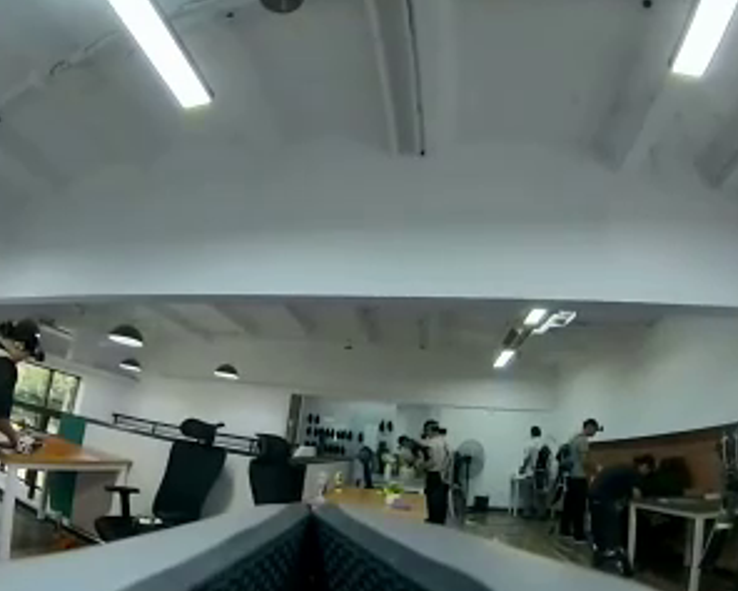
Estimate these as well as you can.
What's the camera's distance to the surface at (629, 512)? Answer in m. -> 3.22 m
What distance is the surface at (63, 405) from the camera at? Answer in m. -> 4.93 m
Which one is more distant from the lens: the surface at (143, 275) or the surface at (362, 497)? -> the surface at (143, 275)
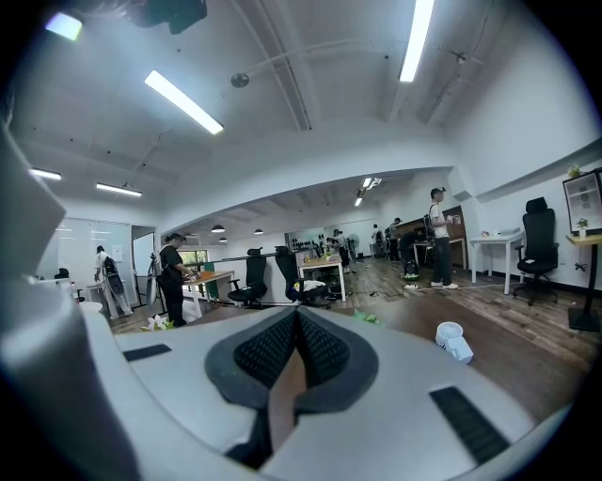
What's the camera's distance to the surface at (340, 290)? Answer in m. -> 2.64 m
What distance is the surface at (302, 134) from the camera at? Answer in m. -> 2.50 m
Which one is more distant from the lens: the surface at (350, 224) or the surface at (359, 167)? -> the surface at (350, 224)
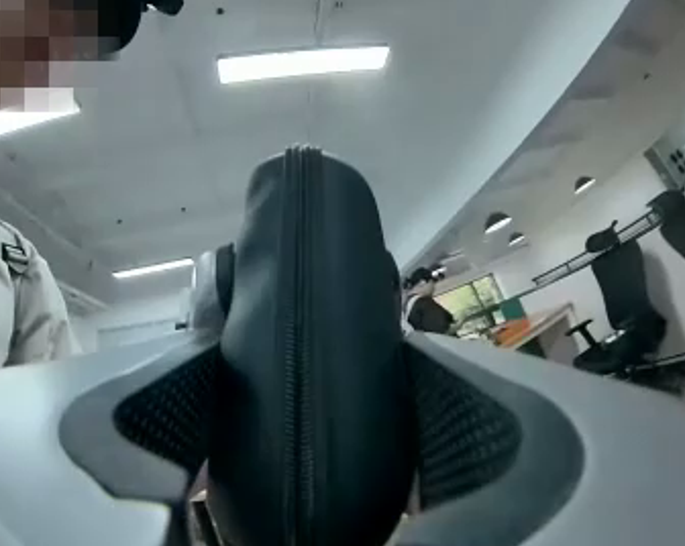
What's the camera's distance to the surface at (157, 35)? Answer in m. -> 1.71 m
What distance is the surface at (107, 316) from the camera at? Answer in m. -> 5.10 m
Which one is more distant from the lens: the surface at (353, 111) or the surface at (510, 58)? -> the surface at (353, 111)
